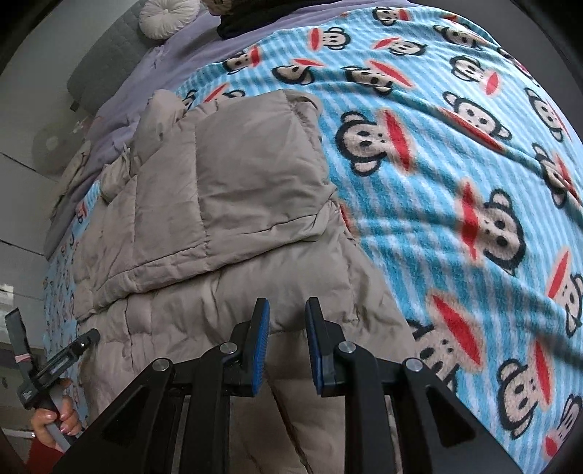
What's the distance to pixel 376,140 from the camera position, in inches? approximately 7 inches
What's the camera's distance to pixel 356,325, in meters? approximately 0.12 meters
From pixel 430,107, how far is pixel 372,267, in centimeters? approximately 17 centimeters
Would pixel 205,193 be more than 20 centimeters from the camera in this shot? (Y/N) N
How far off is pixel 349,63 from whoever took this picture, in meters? approximately 0.20 meters
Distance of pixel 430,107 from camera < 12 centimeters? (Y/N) N
